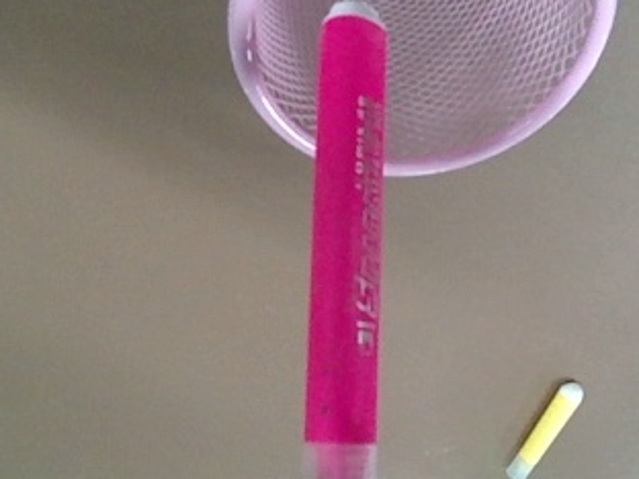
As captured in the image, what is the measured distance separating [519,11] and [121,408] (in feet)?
1.161

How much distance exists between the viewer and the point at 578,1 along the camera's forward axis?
18.9cm

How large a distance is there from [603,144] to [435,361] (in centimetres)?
18.1

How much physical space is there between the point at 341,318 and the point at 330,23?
6.3 cm

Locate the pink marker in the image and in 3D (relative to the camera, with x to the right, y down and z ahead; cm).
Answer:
(347, 232), at (0.6, -0.1, 16.2)

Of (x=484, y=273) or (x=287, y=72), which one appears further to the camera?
(x=484, y=273)

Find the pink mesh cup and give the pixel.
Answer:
[521, 7]

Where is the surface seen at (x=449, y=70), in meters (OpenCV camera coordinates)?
(0.038, -0.049, 0.231)

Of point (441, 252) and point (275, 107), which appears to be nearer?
point (275, 107)

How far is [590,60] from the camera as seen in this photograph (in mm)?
190

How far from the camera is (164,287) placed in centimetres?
39.8

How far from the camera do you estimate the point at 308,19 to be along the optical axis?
24.5 cm

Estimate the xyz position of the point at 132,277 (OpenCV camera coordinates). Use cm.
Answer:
(-8.9, 1.8, 39.0)

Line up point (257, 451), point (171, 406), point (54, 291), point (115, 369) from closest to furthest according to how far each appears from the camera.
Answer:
point (54, 291) → point (115, 369) → point (171, 406) → point (257, 451)

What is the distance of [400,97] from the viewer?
9.10 inches

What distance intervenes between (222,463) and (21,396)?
0.492 ft

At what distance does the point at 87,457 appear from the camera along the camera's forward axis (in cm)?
52.3

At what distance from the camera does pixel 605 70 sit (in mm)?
318

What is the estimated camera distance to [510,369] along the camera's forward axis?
49.0cm
